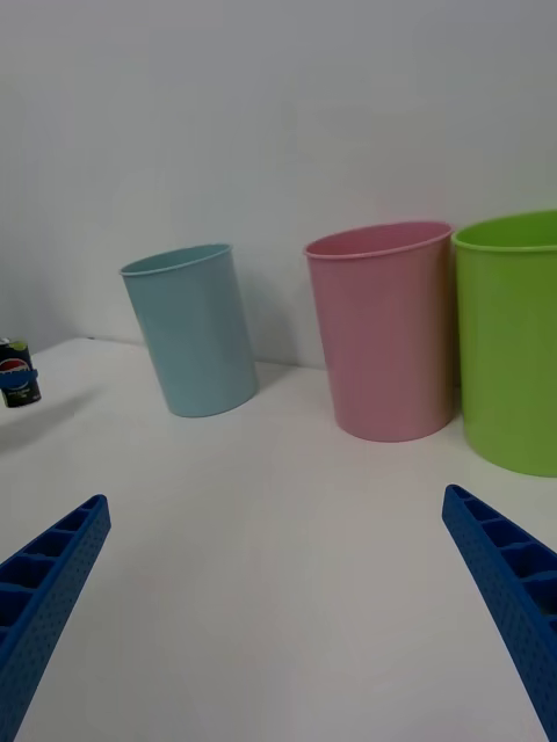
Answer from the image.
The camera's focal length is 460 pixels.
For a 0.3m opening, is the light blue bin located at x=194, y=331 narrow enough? Yep
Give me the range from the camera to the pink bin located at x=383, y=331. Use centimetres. The pink bin located at x=383, y=331 sits about 45cm away.
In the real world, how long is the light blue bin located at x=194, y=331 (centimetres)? I make the light blue bin located at x=194, y=331 about 26cm.
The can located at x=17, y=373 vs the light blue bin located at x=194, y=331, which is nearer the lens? The light blue bin is nearer.
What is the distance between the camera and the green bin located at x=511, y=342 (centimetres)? The depth is 37cm.
